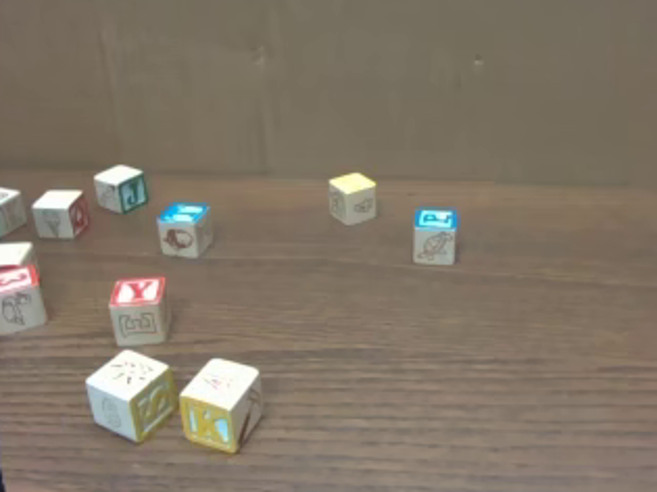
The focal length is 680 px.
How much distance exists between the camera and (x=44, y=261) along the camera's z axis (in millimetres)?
521

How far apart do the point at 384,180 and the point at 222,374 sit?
329 mm

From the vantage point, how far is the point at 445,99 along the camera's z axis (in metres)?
0.589

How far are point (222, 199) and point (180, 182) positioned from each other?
0.061m

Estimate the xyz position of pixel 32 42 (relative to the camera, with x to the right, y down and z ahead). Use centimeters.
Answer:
(-27.8, -19.2, 63.4)

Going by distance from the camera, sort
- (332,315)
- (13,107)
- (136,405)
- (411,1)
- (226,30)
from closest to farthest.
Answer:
(136,405), (332,315), (411,1), (226,30), (13,107)

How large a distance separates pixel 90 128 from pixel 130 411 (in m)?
0.406

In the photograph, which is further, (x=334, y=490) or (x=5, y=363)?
(x=5, y=363)

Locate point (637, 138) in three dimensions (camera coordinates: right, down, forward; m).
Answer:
(0.272, -0.095, 0.580)

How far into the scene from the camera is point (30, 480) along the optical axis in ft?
1.098

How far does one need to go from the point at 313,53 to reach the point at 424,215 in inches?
7.69

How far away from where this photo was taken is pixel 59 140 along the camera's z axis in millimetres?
684

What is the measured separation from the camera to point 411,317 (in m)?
0.437

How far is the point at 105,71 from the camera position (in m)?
0.635

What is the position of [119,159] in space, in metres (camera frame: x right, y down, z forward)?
(-0.208, -0.087, 0.680)

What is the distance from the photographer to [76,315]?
45.6cm

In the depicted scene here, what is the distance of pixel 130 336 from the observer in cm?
42.1

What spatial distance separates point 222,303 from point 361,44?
0.862ft

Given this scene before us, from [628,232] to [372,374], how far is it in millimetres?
263

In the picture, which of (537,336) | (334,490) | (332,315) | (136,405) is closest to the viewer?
(334,490)

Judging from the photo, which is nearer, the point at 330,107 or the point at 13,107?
the point at 330,107

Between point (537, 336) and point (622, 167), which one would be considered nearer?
point (537, 336)

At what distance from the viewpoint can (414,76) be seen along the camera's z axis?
584 millimetres
